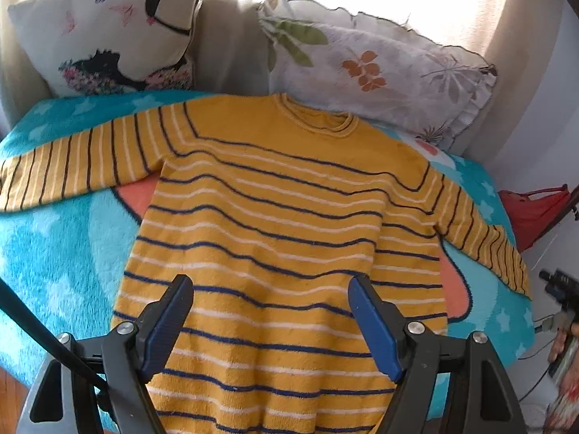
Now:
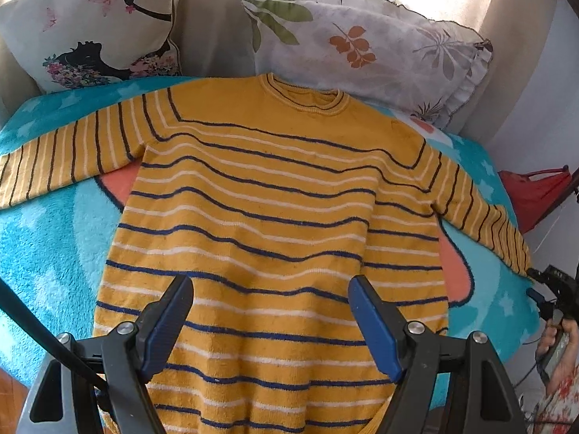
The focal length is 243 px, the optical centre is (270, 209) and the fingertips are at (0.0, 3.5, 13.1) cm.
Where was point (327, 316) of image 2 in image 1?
[338, 330]
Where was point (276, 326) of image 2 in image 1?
[291, 338]
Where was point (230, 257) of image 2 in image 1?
[248, 273]
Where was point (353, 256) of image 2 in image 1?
[361, 275]
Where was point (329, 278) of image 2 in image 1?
[339, 295]
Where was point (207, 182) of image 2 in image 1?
[226, 201]
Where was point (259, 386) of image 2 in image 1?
[273, 394]
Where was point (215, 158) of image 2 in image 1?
[232, 177]
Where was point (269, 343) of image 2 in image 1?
[283, 354]
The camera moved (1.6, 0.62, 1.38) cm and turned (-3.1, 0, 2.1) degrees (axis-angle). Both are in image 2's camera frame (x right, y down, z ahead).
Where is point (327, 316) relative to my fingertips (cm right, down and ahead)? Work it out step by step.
In image 1: (338, 330)
Lens distortion: too large to triangulate
Depth: about 18.5 cm
Right of the camera: about 4.8 cm
Down from the camera: about 8.9 cm
From the fingertips = (right, down, depth) - fingertips = (4.8, 8.9, 18.5) - (0.0, 3.5, 13.1) = (4.8, 5.4, 5.4) cm
Between the fingers? no
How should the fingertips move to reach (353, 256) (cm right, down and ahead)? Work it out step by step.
In image 1: (361, 275)
Lens distortion: too large to triangulate
Depth: about 20.8 cm
Right of the camera: about 7.5 cm
Down from the camera: about 4.3 cm
From the fingertips = (right, down, depth) - fingertips = (7.5, 4.3, 20.8) - (0.0, 3.5, 13.1) = (7.5, 0.8, 7.7) cm
Between the fingers? no
